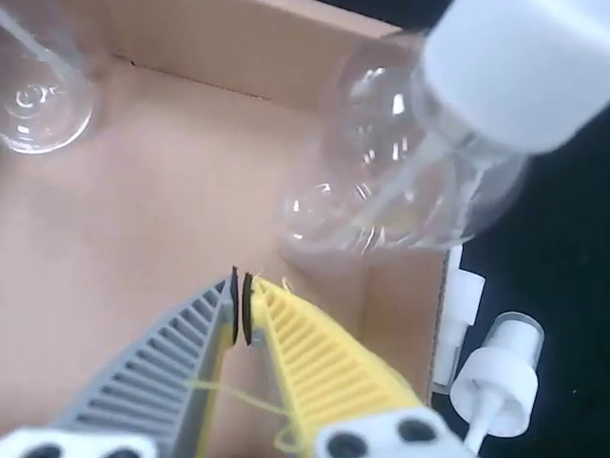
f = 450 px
I want to know how far the surface at column 187, row 113 is from the camera. Tell me briefly. Somewhere near 20.7cm.
Of the two, the surface at column 141, row 276 and the surface at column 120, row 386, which one is farther back? Tell me briefly. That's the surface at column 141, row 276.
How distant is the surface at column 464, row 285 from the surface at column 141, row 276? Tell me briefly. Straight line: 13.2cm.
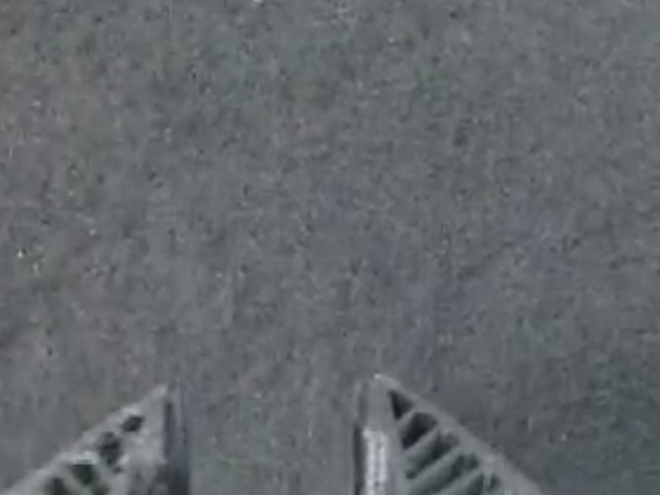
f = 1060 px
I want to know how far the surface at column 232, row 64 is from the camera. Tell me briefly. Somewhere near 22.0cm.
Of the two, the surface at column 588, row 34 and the surface at column 314, row 479, which one is farther back? Tell me briefly. That's the surface at column 588, row 34.
How distant is the surface at column 69, row 69 from the surface at column 314, row 479? Tell me briefly. Straight line: 9.9cm.
